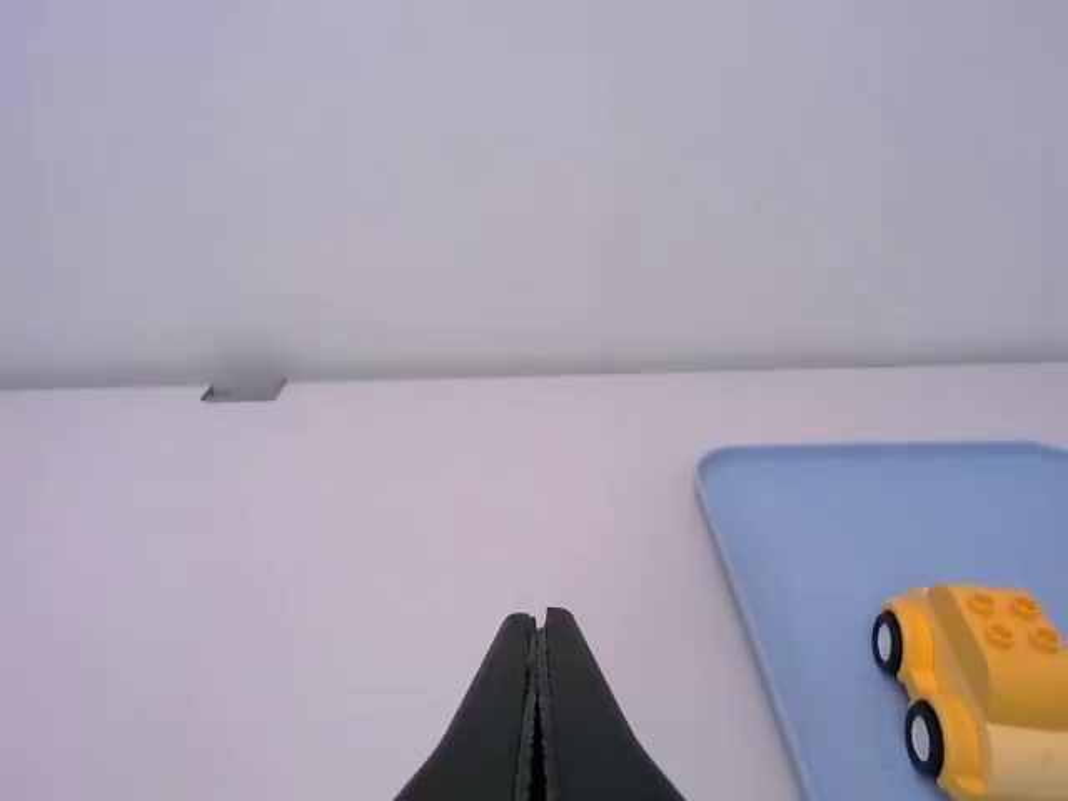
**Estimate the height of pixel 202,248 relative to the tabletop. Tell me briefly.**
Measured up from the tabletop, pixel 202,248 is at 11.4 centimeters.

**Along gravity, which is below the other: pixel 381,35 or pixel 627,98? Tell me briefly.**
Of pixel 381,35 and pixel 627,98, pixel 627,98 is lower.

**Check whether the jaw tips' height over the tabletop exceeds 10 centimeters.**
Yes.

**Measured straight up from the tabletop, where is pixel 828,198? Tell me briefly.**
Measured up from the tabletop, pixel 828,198 is at 14.3 centimeters.

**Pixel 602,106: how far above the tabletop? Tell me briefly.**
Relative to the tabletop, the height of pixel 602,106 is 21.4 centimeters.

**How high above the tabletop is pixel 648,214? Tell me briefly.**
Pixel 648,214 is 13.2 centimeters above the tabletop.

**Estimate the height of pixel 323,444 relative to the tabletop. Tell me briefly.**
Measured up from the tabletop, pixel 323,444 is at 0.0 centimeters.

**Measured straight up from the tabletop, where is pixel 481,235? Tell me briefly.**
Relative to the tabletop, the height of pixel 481,235 is 11.8 centimeters.

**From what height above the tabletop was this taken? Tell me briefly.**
The camera is 27.0 centimeters above the tabletop.

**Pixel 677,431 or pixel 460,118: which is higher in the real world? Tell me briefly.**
Of pixel 677,431 and pixel 460,118, pixel 460,118 is higher.

